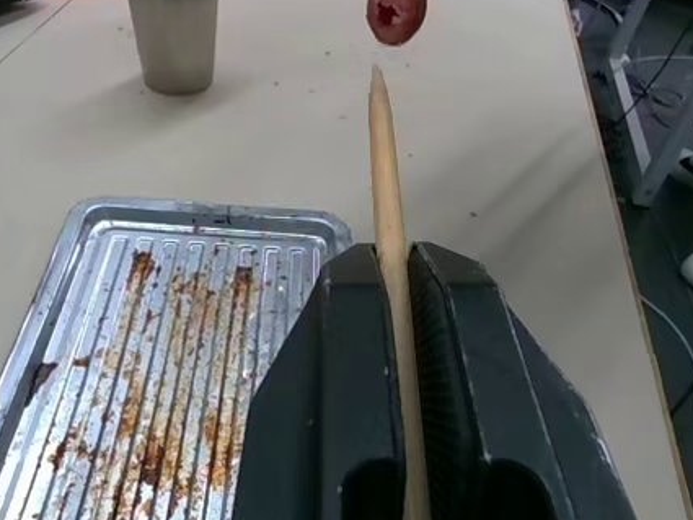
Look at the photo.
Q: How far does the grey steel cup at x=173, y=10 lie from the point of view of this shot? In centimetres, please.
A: It's roughly 38.1 centimetres from the lens.
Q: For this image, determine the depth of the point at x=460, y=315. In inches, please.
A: It's 2.8 inches away.
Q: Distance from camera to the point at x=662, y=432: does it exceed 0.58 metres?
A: no
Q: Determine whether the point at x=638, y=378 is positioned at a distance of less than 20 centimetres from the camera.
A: no
